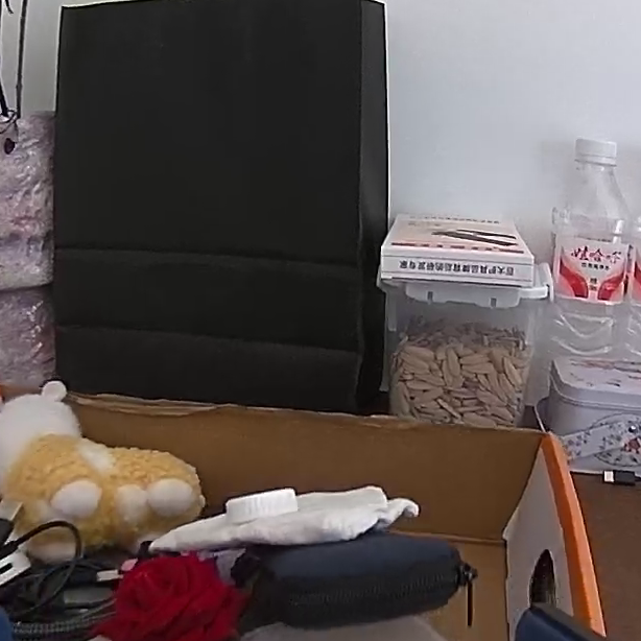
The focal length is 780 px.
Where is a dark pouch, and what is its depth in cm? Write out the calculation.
Location: (382, 574)
Endpoints: (352, 539), (356, 623)
Span in pixels = sqrt((356 - 352)^2 + (623 - 539)^2) = 84 px
Real span: about 3.0 cm
Depth = focal length * real span / span in pixels = 780 * 3.0 / 84 = 27.9 cm
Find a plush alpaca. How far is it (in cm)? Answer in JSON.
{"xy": [121, 499], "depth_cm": 37.8}
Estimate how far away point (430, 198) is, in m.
0.602
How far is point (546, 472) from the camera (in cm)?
36.4
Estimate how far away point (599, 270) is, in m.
0.533
